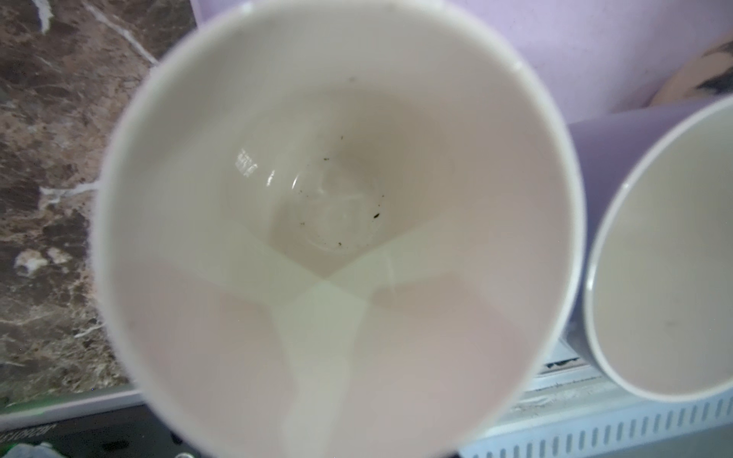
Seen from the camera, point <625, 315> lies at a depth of 4.1 in.
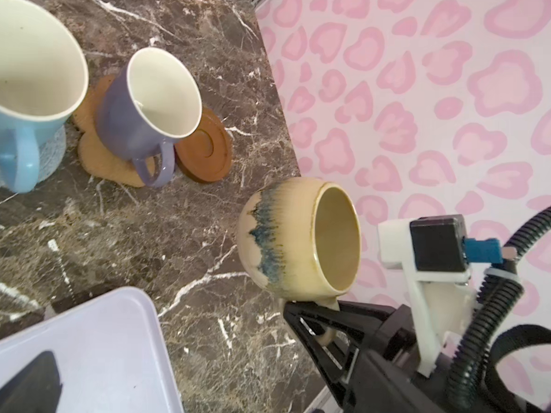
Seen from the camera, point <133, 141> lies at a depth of 11.1 in.
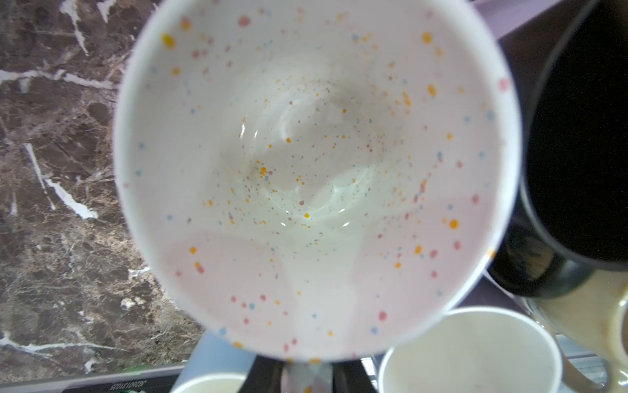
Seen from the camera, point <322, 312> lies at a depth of 2.8 in.
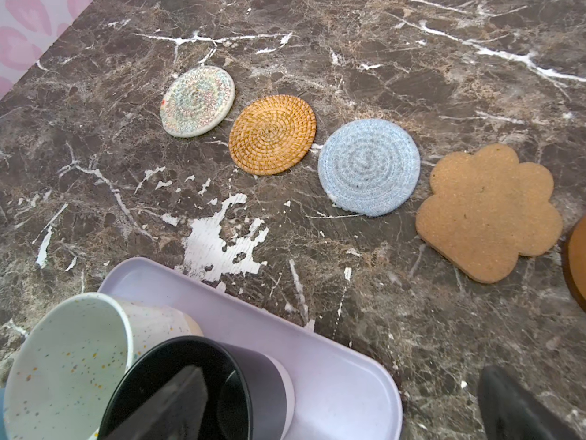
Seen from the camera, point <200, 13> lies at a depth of 19.4 in.
